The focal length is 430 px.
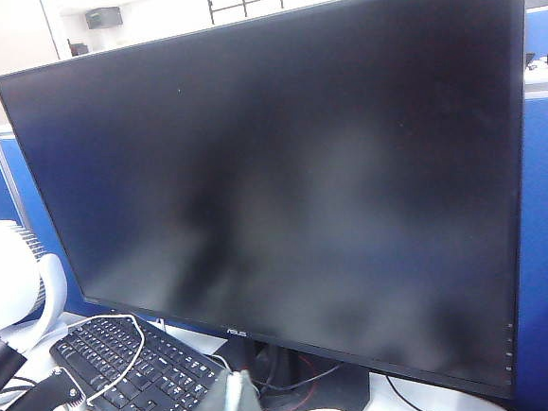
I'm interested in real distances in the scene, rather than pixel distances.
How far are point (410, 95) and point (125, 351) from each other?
53.0 centimetres

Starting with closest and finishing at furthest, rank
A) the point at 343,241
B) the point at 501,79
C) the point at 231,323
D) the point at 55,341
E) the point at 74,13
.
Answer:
the point at 501,79 → the point at 343,241 → the point at 231,323 → the point at 55,341 → the point at 74,13

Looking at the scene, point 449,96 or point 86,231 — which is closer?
point 449,96

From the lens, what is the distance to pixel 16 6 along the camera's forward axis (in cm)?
135.3

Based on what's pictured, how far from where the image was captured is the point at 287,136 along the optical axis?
0.348m

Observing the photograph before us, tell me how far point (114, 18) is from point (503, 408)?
5542 mm

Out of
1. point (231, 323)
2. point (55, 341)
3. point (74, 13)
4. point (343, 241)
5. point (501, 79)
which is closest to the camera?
point (501, 79)

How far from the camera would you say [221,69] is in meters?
0.347

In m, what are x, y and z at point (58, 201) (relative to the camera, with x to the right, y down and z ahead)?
(-0.262, -0.005, 0.525)

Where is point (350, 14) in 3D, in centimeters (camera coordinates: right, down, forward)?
(5.1, -12.7, 28.7)

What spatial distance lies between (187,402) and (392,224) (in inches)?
13.48

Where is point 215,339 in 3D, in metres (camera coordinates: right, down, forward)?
(-0.091, 0.209, 0.667)

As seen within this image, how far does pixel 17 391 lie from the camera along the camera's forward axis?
58.1 cm

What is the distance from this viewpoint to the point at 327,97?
1.047 feet

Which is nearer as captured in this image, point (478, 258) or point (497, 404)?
point (478, 258)

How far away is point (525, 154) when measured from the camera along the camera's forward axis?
386 mm

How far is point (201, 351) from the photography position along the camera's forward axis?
65.0 cm

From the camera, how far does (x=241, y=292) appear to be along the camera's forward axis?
1.473ft

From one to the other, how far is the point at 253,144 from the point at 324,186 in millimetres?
70

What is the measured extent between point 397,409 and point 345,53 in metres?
0.412

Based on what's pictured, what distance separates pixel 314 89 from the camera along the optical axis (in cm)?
32.1

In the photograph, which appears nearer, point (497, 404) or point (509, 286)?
point (509, 286)

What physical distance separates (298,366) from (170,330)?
26.4cm
